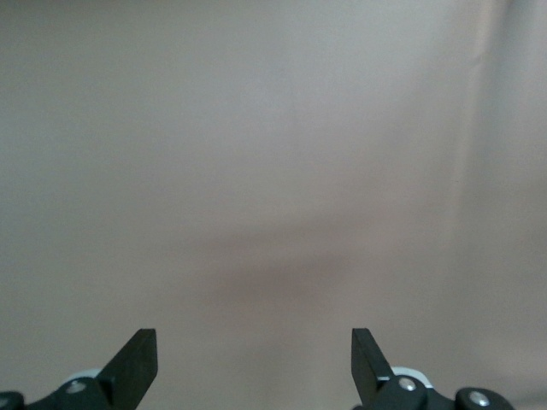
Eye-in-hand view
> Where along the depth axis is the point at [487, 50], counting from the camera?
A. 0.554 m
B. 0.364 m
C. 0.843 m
A.
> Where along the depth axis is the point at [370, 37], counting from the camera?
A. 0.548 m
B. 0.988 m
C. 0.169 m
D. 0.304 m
A.
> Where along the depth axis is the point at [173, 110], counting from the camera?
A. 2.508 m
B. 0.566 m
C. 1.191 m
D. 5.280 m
B.
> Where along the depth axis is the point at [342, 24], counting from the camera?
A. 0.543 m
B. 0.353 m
A.
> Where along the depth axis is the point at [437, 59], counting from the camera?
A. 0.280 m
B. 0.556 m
B.
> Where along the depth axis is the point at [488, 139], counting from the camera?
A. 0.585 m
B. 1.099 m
A.
